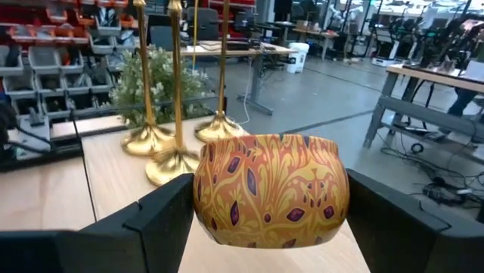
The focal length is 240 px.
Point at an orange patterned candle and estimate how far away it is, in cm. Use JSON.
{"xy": [269, 189], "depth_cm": 7.3}
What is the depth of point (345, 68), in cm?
571.8
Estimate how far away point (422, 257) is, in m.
0.06
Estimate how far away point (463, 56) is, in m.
2.18
